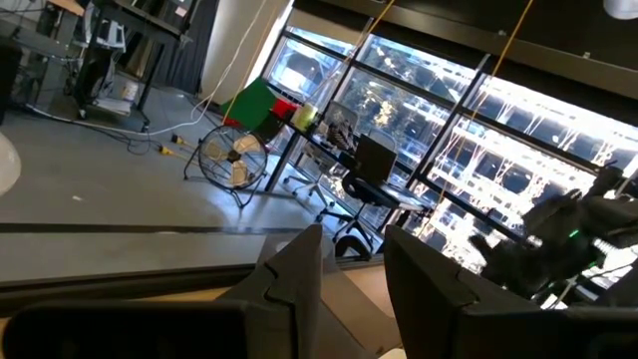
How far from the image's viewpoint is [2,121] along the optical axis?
2034 mm

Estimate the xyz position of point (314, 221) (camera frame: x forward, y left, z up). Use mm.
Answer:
(3319, 77, -402)

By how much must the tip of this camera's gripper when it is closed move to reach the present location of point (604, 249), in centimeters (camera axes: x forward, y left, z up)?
(35.4, -40.0, -7.8)

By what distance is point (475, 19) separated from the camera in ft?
11.024

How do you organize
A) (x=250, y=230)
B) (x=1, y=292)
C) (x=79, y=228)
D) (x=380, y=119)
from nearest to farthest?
(x=1, y=292), (x=79, y=228), (x=250, y=230), (x=380, y=119)

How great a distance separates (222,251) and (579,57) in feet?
11.225

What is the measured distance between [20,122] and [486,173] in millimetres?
3865

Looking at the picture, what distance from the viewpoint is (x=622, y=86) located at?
2.678 m

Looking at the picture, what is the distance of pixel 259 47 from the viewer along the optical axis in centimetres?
477.1

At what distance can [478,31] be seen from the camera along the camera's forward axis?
3.330 m

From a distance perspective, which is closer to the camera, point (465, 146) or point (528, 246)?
point (528, 246)

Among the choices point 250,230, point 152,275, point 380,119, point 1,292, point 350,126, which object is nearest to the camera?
point 1,292

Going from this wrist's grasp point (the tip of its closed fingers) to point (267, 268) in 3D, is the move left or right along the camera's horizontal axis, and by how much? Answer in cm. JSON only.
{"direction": "left", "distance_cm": 2.2}

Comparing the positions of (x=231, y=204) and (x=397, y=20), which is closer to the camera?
(x=231, y=204)

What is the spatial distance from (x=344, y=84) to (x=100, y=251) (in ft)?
11.501

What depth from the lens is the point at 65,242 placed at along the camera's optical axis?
145.9cm

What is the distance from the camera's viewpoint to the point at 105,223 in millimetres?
1703

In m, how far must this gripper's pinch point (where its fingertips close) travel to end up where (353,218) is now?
3.305

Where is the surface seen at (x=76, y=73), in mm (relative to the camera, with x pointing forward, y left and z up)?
(2712, 2090, 930)

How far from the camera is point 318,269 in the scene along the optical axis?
8.6cm

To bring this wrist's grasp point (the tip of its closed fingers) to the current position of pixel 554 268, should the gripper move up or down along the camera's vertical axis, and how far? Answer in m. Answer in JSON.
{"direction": "down", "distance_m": 0.107}

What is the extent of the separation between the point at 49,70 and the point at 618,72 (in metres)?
4.526

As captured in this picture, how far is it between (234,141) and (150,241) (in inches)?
47.20

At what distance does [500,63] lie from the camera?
10.722ft

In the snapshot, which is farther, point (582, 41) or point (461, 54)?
point (461, 54)

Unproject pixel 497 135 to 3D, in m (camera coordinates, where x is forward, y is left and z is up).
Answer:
(3.243, -1.779, 0.481)

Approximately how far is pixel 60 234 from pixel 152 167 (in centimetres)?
111.9
